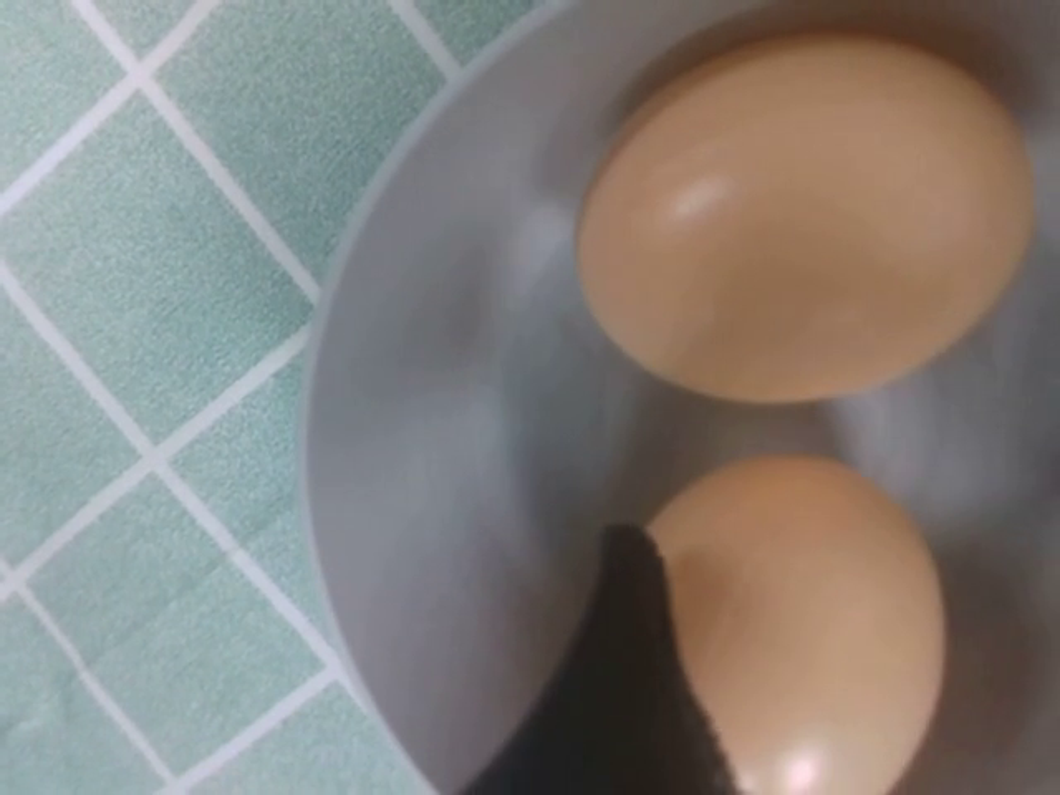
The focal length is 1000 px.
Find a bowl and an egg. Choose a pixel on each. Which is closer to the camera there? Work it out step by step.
Bowl: pixel (484, 431), depth ≈ 15.4 cm
Egg: pixel (807, 216), depth ≈ 10.6 cm
Compare the depths: 10.6 < 15.4
Closer: egg
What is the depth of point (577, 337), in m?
0.153
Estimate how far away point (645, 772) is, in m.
0.065
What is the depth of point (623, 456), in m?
0.156
